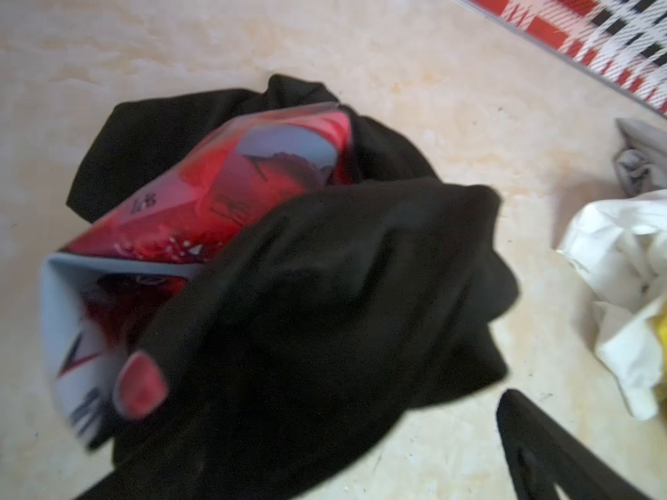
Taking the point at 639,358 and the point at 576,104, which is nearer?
the point at 639,358

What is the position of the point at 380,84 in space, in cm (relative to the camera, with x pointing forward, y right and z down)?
(27.1, 4.8, -15.3)

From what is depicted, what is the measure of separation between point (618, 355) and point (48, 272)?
0.38m

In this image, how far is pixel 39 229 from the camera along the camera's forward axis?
0.597ft

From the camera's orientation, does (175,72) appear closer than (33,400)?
No

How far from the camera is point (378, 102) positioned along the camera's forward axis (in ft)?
0.87

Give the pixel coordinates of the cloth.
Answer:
(324, 303)

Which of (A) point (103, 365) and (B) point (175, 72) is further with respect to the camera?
(B) point (175, 72)

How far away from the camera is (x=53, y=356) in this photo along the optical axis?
6.8 centimetres

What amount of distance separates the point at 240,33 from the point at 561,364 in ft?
1.32

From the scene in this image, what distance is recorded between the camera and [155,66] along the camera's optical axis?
0.728 ft

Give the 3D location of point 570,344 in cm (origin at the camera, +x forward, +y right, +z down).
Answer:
(25.3, 23.3, 8.7)

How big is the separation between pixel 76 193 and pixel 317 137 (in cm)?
14.6

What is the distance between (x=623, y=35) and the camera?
377 mm

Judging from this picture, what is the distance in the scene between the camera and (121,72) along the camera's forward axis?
215mm

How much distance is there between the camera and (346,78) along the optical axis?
262 millimetres

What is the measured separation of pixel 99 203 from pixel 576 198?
44.1cm

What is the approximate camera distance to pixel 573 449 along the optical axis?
6.0 cm
